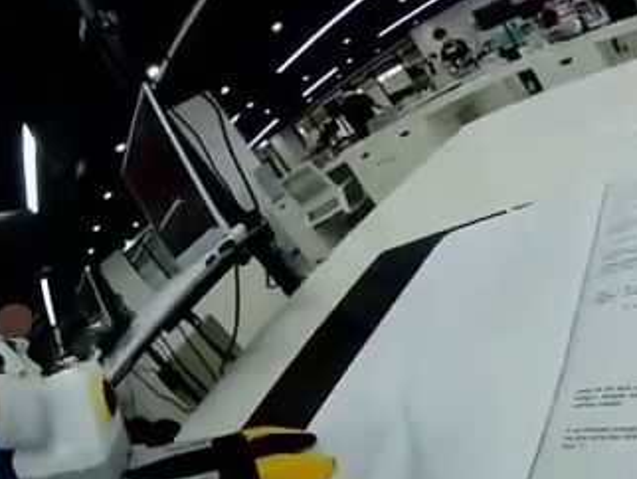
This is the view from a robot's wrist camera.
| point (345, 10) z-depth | 504.4 cm |
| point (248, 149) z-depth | 505.3 cm |
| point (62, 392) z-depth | 17.9 cm |
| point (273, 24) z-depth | 460.8 cm |
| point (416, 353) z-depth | 25.8 cm |
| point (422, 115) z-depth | 256.1 cm |
